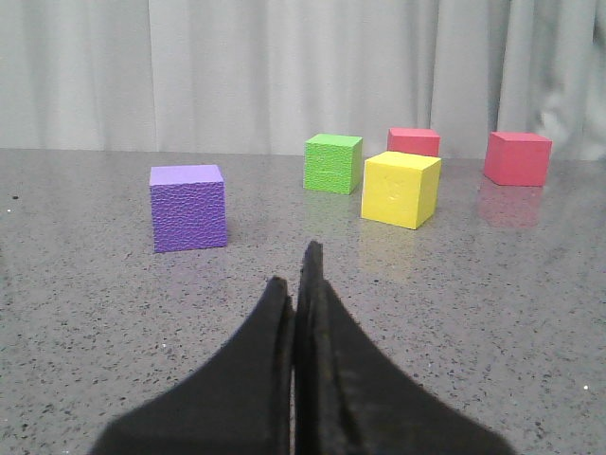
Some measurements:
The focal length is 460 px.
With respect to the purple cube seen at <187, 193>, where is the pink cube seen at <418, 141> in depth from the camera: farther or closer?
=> farther
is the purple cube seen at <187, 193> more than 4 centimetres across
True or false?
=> true
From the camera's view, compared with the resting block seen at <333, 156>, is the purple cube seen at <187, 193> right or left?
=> left
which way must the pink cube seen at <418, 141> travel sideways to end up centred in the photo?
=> left
